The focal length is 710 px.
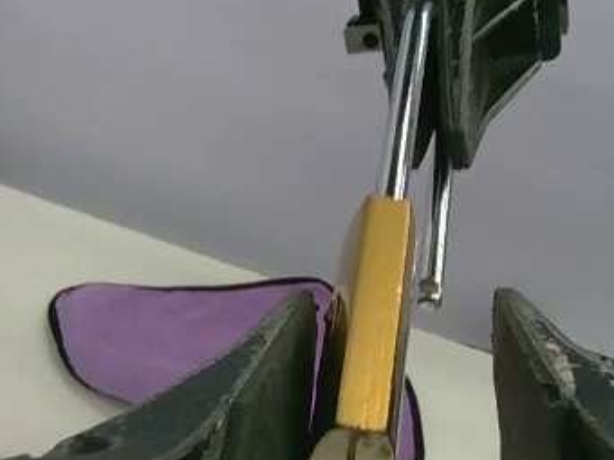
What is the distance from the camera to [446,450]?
576 mm

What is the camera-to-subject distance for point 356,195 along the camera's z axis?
2.549ft

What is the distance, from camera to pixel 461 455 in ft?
1.882

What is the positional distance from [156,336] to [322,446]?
1.703 ft

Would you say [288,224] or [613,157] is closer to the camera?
[613,157]

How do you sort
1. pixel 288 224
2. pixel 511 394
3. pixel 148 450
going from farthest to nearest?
pixel 288 224 → pixel 511 394 → pixel 148 450

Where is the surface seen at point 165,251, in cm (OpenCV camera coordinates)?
(-14.3, 2.2, 75.8)

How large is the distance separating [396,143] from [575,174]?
62.0 centimetres

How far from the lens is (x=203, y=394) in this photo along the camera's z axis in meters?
0.094

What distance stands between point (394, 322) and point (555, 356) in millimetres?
28

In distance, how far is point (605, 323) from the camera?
2.494 ft

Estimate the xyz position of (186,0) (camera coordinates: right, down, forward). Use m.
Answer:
(-0.122, -0.237, 0.746)

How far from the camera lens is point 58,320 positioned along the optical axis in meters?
0.592

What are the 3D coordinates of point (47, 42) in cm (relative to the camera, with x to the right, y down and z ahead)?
(-27.7, -20.4, 80.4)

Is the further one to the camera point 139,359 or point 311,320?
point 139,359

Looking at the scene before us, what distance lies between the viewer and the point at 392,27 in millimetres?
185

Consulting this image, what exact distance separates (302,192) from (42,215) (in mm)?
266

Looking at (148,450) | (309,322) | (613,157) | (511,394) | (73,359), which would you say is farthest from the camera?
(613,157)

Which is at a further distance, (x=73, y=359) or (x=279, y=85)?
(x=279, y=85)

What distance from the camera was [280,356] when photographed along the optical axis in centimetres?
10.8

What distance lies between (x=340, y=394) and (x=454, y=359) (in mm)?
620

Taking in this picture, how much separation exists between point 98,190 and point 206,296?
0.251 meters

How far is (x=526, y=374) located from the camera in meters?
0.096
